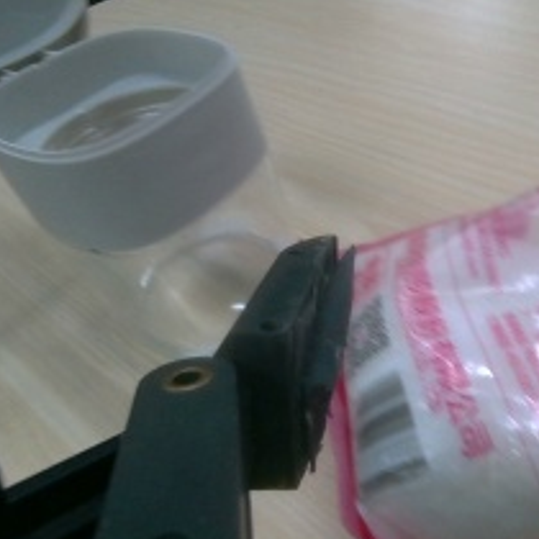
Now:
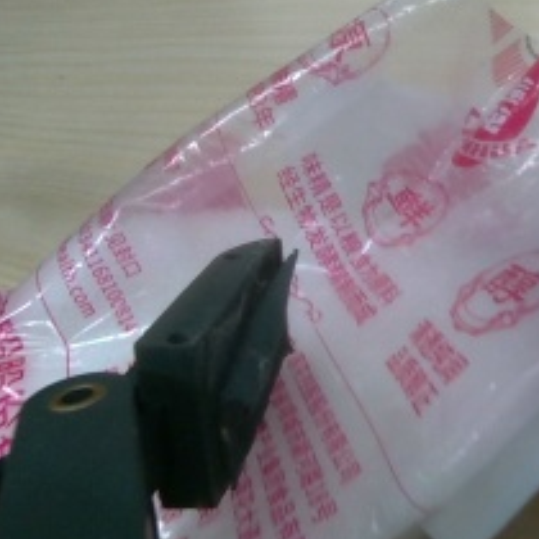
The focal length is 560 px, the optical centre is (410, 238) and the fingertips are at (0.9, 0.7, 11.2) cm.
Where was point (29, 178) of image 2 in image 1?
[299, 162]
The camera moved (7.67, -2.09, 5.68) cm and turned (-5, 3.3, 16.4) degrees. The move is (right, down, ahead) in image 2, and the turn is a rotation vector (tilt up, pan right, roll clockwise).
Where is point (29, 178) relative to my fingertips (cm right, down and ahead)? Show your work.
Match in image 1: (299, 162)
Lens distortion: small
With the camera's turn undone = (299, 162) rotated by (5, -3.3, -16.4) degrees = (239, 151)
Parallax in x = 239 − 29 = 210 px
Pixels from centre = 239 − 410 = -171 px
Depth = (focal length × move right − pixels from centre × move ahead) ÷ parallax = (560 × 7.67 − (-171) × 5.68) ÷ 210 = (4295.2 − (-971.28)) ÷ 210 = 5266.48 ÷ 210 = 25.1 cm
Right of the camera = (x − centre x) × depth ÷ focal length = (29 − 410) × 25.1 ÷ 560 = -17.1 cm
Down from the camera = (y − centre y) × depth ÷ focal length = (178 − 238) × 25.1 ÷ 560 = -2.7 cm
From the fingertips = (right, down, depth) − fingertips = (-17.1, -2.7, 25.1) − (0.9, 0.7, 11.2) = (-18.0, -3.4, 13.9) cm
Would closing now pinch that exact spot? no
